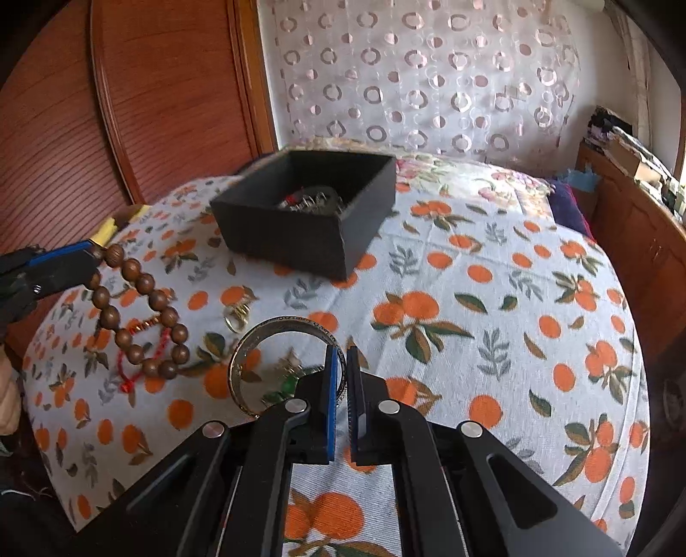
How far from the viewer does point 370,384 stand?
94 millimetres

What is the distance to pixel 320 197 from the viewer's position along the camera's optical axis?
257 mm

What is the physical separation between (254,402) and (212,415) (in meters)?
0.03

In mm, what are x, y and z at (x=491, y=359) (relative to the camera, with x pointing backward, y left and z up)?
(-140, -92, -44)

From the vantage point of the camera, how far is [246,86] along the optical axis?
0.96 metres

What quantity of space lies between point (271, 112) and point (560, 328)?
2.48m

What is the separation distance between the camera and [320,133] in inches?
76.29

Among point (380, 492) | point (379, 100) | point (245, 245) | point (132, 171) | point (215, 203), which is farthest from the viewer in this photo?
point (379, 100)

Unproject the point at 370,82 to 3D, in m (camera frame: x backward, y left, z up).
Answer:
(-1.492, -0.212, 1.513)

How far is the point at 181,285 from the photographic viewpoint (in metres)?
0.21

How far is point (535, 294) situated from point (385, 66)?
1.99 meters

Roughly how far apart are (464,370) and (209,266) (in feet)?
0.75

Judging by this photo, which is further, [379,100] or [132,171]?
[379,100]

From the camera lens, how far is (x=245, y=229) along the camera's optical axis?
0.20m

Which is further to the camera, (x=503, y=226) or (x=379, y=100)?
(x=379, y=100)

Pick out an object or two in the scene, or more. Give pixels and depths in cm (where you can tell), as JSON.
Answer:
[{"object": "bedspread", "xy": [493, 300], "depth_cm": 17.1}, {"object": "black box", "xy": [300, 232], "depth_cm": 17.6}, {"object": "bead bracelet", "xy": [142, 309]}, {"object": "small gold ring", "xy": [237, 317]}, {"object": "silver bangle", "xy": [285, 364]}]

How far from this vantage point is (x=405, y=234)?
231 millimetres

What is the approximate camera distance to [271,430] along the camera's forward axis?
0.07 metres
